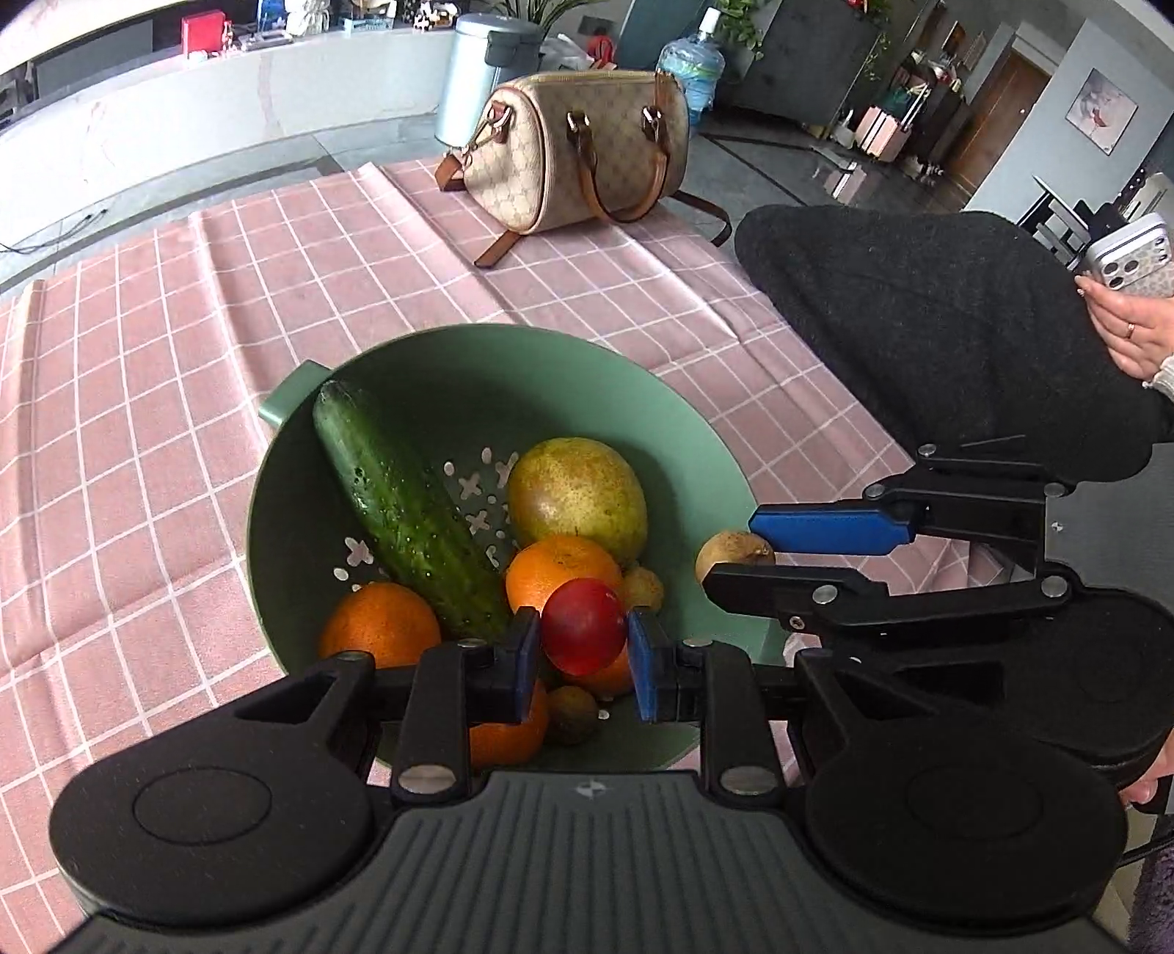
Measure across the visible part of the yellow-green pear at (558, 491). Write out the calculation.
Physical span: about 6.1 cm
Edge pixels: (508, 480), (647, 511)
Span in the image = sqrt((647 - 508)^2 + (511 - 480)^2) = 142 px
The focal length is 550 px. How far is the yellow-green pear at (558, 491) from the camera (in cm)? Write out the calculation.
Depth = focal length * physical span / span in the image = 550 * 6.1 / 142 = 23.6 cm
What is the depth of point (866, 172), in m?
2.822
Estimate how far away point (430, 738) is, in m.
0.069
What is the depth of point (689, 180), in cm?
159.5
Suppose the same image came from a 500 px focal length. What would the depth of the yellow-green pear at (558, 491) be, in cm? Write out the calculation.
Depth = focal length * physical span / span in the image = 500 * 6.1 / 142 = 21.5 cm
